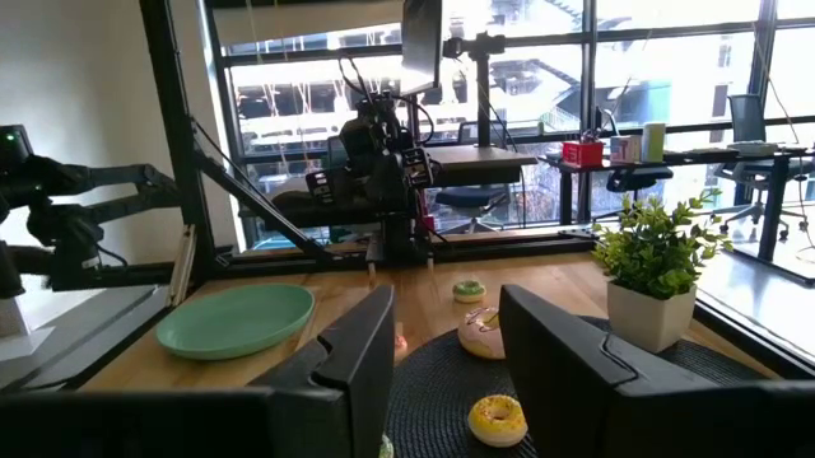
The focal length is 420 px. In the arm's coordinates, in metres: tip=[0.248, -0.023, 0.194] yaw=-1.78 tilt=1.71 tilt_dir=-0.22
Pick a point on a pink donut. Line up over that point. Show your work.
Pink donut: at (479, 330)
Where the gripper would land: below the picture
Offset right in the picture ≈ 0.048 m
Offset up in the picture ≈ 0.319 m
Picture right, in the arm's axes = (cos(yaw), sin(yaw)) = (cos(-1.78), sin(-1.78)) = (-0.208, -0.978)
Picture up, in the arm's axes = (-sin(yaw), cos(yaw)) = (0.978, -0.208)
Move = offset right · picture right + offset up · picture up = 0.048 · (-0.208, -0.978) + 0.319 · (0.978, -0.208) = (0.302, -0.113) m
Goal = tip + move = (0.248, -0.023) + (0.302, -0.113) = (0.550, -0.136) m
Distance to move = √(0.302² + (-0.113)²) = 0.322 m
Lined up before the move (within 0.02 m)? 0.322 ≥ 0.02, so no
